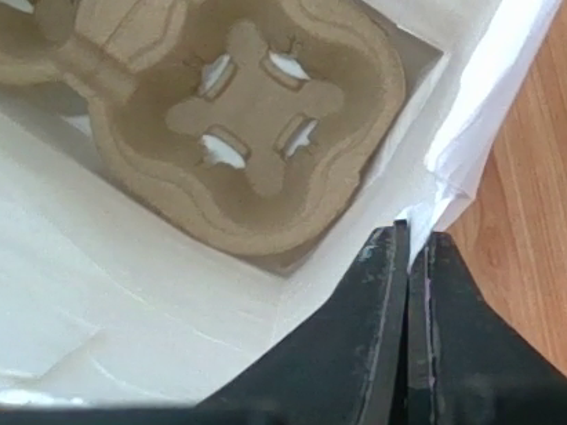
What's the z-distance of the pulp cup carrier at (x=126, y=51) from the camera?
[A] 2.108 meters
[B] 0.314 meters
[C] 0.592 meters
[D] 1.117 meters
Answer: B
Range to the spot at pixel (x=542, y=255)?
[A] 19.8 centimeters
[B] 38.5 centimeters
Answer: B
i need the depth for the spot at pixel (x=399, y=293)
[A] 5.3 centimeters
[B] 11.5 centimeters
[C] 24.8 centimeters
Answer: B
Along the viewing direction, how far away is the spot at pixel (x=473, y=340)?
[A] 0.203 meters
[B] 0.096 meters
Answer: B
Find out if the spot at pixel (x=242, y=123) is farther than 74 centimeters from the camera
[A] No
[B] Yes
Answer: A
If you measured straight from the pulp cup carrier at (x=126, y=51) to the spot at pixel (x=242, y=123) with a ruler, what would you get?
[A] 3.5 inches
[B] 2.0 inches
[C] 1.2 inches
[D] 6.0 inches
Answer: B
